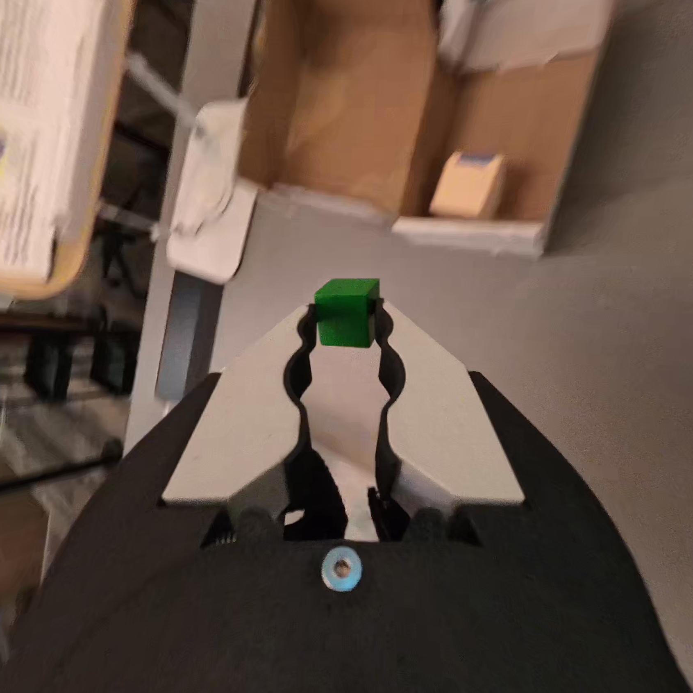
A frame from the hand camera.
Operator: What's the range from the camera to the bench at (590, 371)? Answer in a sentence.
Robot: The depth of the bench at (590, 371) is 240 millimetres.
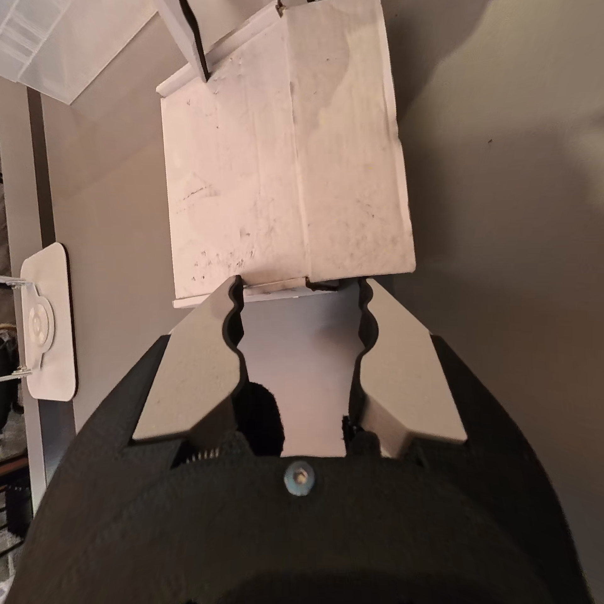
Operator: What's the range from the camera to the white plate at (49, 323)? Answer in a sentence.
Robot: The depth of the white plate at (49, 323) is 369 millimetres.
